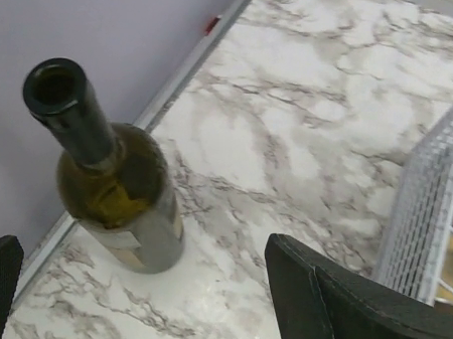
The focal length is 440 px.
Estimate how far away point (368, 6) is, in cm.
53.0
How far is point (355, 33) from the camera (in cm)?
51.8
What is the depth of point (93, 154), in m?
0.224
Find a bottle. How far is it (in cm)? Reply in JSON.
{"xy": [114, 183], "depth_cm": 26.1}
